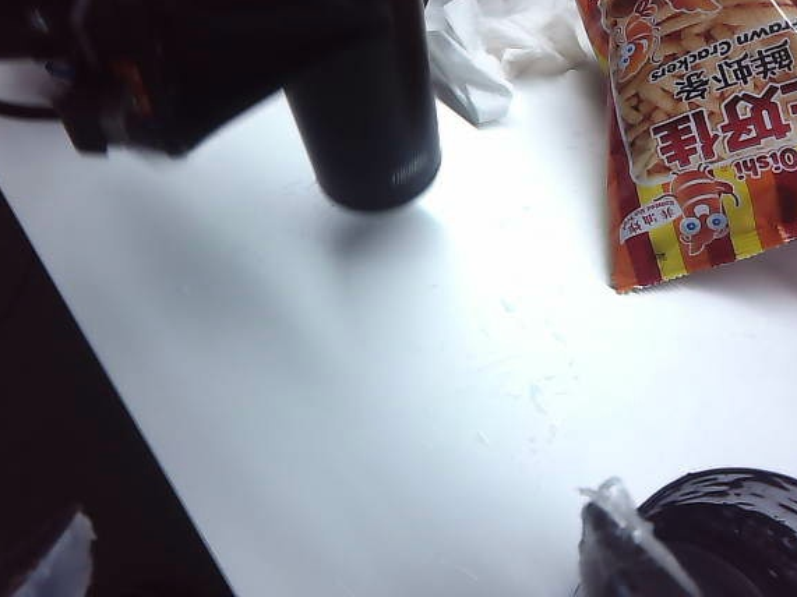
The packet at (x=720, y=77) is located 27.9 cm from the end effector's fingertips.
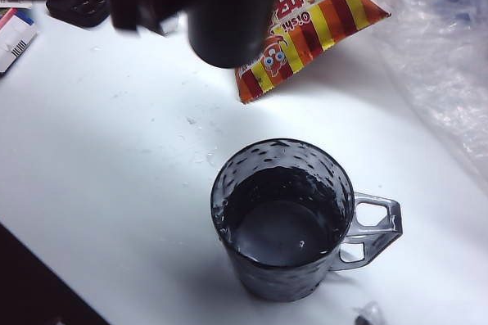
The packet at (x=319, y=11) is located 30.2 cm from the end effector's fingertips.
